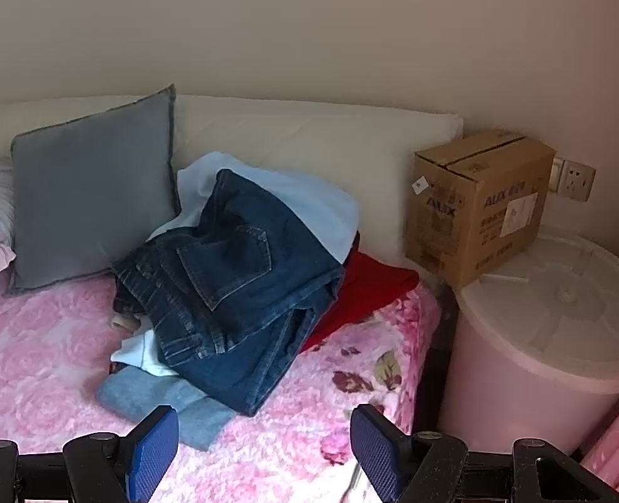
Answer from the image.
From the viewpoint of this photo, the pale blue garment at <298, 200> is 76 cm away.
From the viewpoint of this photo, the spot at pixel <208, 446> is 58 cm away.
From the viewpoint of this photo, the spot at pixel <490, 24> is 83 cm away.
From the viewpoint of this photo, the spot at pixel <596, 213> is 96 cm away.
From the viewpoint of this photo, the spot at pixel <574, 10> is 75 cm away.
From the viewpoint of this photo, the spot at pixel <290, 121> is 91 cm away.
